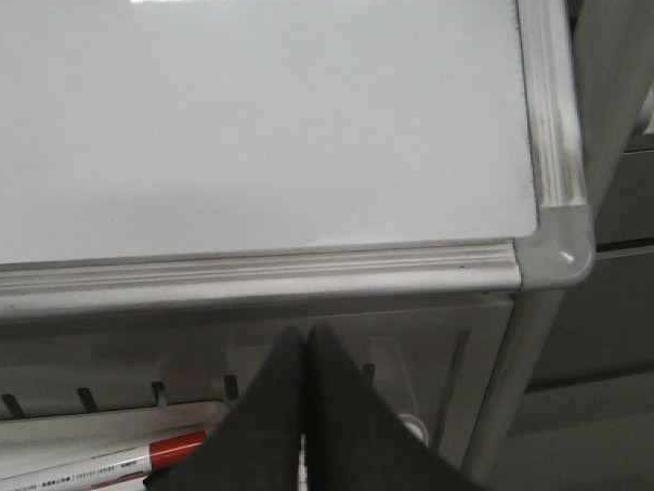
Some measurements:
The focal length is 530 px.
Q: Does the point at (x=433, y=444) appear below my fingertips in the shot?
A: Yes.
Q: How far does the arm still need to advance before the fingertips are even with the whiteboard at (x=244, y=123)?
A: About 0.099m.
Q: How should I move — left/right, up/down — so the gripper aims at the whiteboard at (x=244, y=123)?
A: 0.024m to the left, 0.035m up.
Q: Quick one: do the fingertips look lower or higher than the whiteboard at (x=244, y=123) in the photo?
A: Lower.
